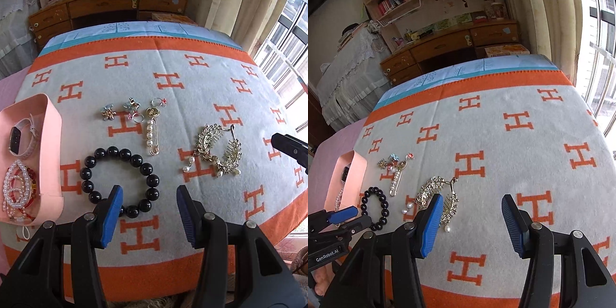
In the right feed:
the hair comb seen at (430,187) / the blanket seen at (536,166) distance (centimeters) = 16.1
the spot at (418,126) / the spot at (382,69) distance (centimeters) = 132.3
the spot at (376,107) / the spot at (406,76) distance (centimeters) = 84.6
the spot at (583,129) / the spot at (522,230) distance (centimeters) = 22.4
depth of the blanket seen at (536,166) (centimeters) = 18.3
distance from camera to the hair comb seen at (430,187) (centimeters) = 21.8
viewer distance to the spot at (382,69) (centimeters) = 110.9
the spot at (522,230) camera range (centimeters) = 7.1
